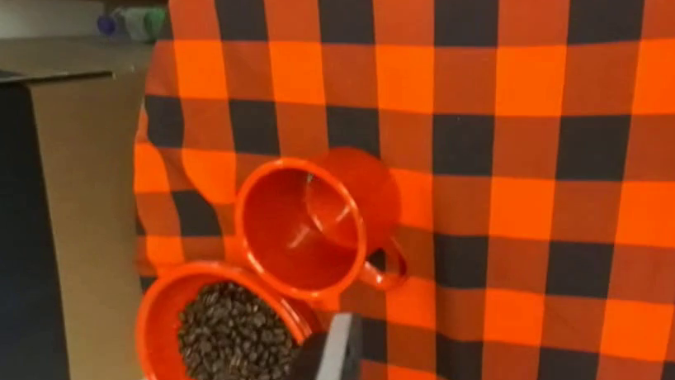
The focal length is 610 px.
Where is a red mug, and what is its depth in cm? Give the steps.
Pixel: (368, 192)
Opposite edges: (240, 237), (399, 213)
Size in the image = sqrt((399 - 240)^2 + (237 - 213)^2) = 161 px
Actual size: about 10.6 cm
Distance = focal length * actual size / size in the image = 610 * 10.6 / 161 = 40.2 cm
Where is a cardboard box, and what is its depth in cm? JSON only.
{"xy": [87, 242], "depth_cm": 61.0}
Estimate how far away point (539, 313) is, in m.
0.42
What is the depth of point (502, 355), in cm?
44.6
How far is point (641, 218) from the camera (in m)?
0.38
